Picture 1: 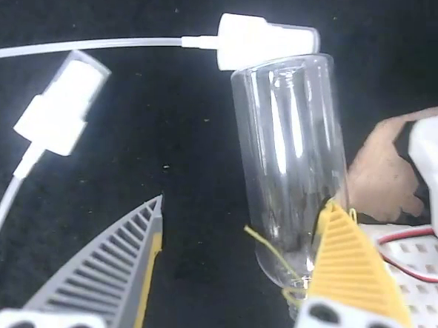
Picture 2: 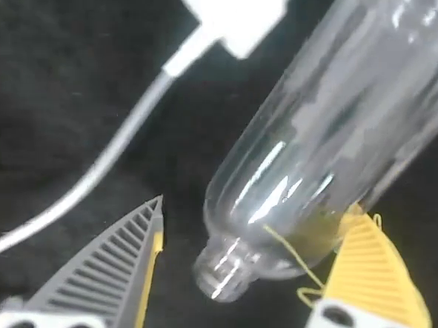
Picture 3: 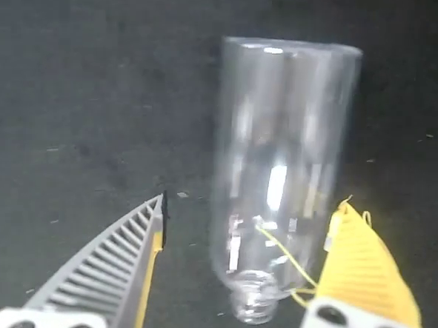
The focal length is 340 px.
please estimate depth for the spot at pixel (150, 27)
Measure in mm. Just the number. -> 138
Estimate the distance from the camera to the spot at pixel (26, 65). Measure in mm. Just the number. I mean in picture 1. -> 157
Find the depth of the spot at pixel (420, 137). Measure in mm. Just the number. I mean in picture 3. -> 133
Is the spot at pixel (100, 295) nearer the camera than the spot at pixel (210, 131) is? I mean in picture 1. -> Yes
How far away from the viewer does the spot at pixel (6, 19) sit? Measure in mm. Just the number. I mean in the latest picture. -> 147
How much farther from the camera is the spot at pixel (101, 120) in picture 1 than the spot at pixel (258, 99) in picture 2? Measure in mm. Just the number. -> 36
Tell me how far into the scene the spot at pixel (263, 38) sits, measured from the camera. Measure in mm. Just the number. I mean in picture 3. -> 131
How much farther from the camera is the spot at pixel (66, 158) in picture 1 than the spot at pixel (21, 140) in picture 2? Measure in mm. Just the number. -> 34
